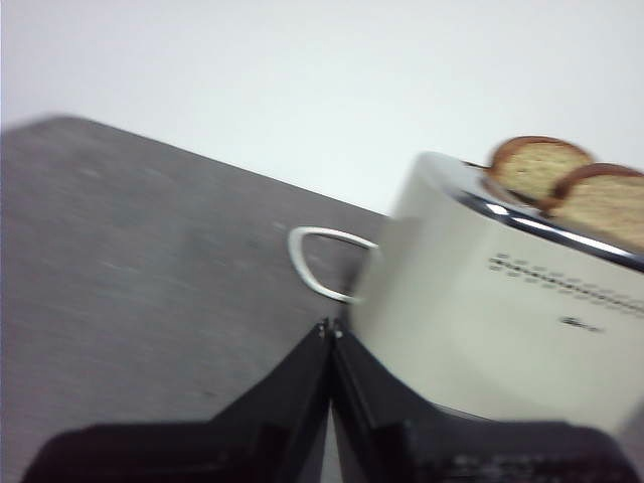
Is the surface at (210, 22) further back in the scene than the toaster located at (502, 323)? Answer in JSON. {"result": true}
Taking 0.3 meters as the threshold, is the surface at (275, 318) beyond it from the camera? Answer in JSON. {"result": true}
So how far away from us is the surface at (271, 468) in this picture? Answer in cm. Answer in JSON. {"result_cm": 6.3}
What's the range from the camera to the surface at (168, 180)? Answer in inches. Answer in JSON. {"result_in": 24.1}
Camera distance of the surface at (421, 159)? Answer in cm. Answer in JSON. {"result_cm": 38.2}
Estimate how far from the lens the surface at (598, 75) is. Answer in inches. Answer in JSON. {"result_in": 28.9}
